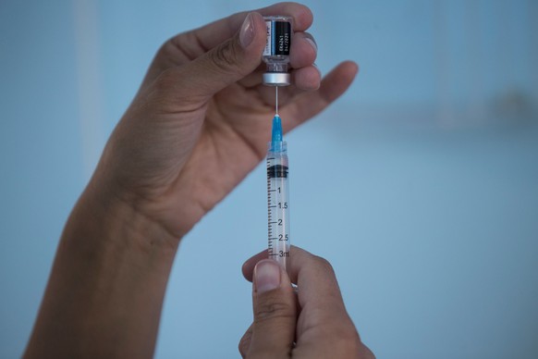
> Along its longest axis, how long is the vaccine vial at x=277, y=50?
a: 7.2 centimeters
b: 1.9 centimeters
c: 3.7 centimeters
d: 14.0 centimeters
c
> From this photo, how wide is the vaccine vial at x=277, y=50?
1.3 centimeters
